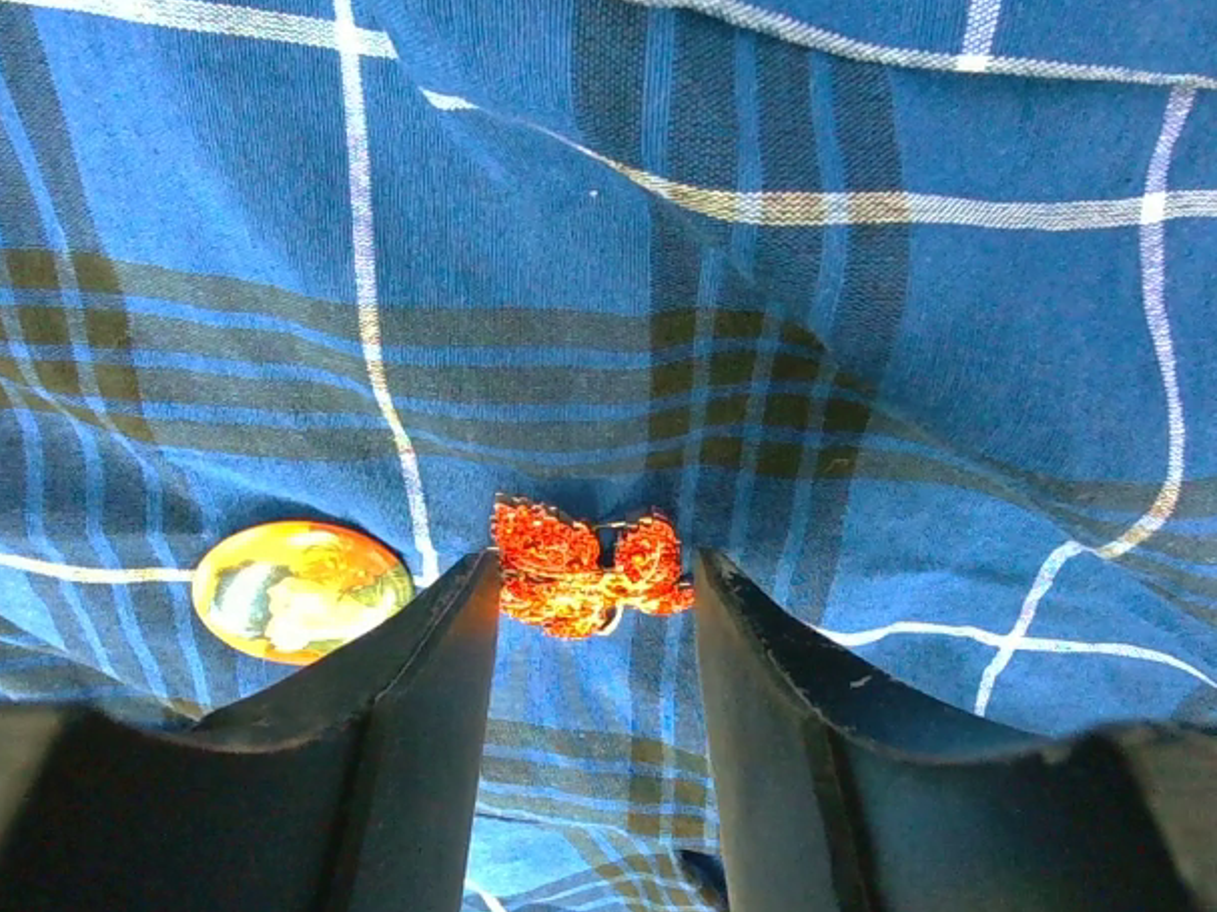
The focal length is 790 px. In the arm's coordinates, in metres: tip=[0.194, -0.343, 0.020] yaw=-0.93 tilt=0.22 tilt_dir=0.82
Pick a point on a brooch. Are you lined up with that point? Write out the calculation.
Brooch: pixel (584, 568)
Spot straight below the gripper: (590, 559)
Error right in the picture ≈ -0.001 m
Error up in the picture ≈ 0.000 m
Picture right, in the arm's axes = (cos(yaw), sin(yaw)) = (cos(-0.93), sin(-0.93)) = (0.598, -0.802)
Picture up, in the arm's axes = (-sin(yaw), cos(yaw)) = (0.802, 0.598)
Move = error right · picture right + error up · picture up = -0.001 · (0.598, -0.802) + 0.000 · (0.802, 0.598) = (-0.001, 0.001) m
Target = tip + move = (0.194, -0.343) + (-0.001, 0.001) = (0.193, -0.342) m
Length of the move = √((-0.001)² + 0.001²) = 0.001 m
Lined up (within 0.02 m)? 0.001 < 0.02, so yes
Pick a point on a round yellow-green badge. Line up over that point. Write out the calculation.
Round yellow-green badge: pixel (303, 588)
Spot straight below the gripper: (590, 559)
Error right in the picture ≈ -0.059 m
Error up in the picture ≈ -0.010 m
Picture right, in the arm's axes = (cos(yaw), sin(yaw)) = (cos(-0.93), sin(-0.93)) = (0.598, -0.802)
Picture up, in the arm's axes = (-sin(yaw), cos(yaw)) = (0.802, 0.598)
Move = error right · picture right + error up · picture up = -0.059 · (0.598, -0.802) + (-0.010) · (0.802, 0.598) = (-0.043, 0.041) m
Target = tip + move = (0.194, -0.343) + (-0.043, 0.041) = (0.151, -0.302) m
Length of the move = √((-0.043)² + 0.041²) = 0.059 m
Lined up before moving (within 0.02 m)? 0.059 ≥ 0.02, so no
